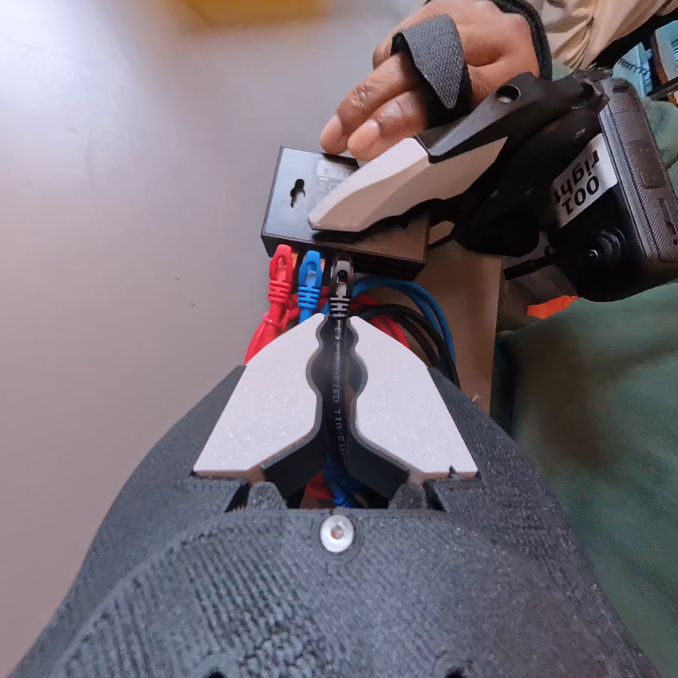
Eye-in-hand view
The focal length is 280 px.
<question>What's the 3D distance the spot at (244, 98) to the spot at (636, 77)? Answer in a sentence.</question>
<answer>From the spot at (244, 98) to the spot at (636, 77) it is 3.925 metres.</answer>
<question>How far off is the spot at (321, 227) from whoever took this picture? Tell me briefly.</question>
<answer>The spot at (321, 227) is at a depth of 0.131 metres.</answer>
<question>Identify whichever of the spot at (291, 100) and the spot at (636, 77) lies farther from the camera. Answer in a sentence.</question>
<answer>As for the spot at (291, 100) and the spot at (636, 77), the farther away is the spot at (636, 77).</answer>
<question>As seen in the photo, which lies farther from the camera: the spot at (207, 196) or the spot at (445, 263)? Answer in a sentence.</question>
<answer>Of the two, the spot at (207, 196) and the spot at (445, 263), the farther is the spot at (445, 263).</answer>
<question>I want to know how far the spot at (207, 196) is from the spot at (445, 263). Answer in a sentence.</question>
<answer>The distance from the spot at (207, 196) to the spot at (445, 263) is 0.201 metres.</answer>
